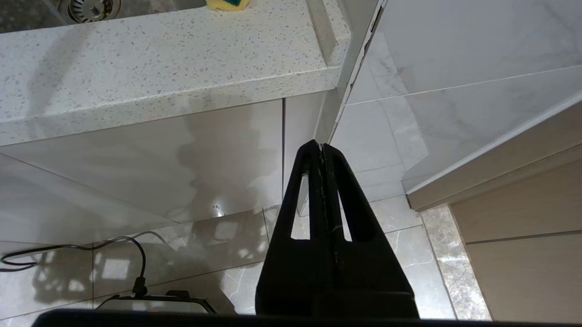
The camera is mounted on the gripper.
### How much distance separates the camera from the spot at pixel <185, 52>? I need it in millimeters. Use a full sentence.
The spot at pixel <185, 52> appears at a camera distance of 293 mm.

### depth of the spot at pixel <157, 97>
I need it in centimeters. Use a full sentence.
The spot at pixel <157, 97> lies at roughly 27.9 cm from the camera.

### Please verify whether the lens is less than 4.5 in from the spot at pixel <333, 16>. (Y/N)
N

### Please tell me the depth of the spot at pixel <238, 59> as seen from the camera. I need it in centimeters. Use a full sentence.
The spot at pixel <238, 59> sits 29.4 cm from the camera.

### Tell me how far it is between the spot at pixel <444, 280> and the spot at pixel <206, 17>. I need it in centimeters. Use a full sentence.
The segment joining the spot at pixel <444, 280> and the spot at pixel <206, 17> has a length of 123.4 cm.

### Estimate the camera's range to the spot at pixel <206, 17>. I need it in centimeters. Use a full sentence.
Measured from the camera, the spot at pixel <206, 17> is 30.8 cm away.

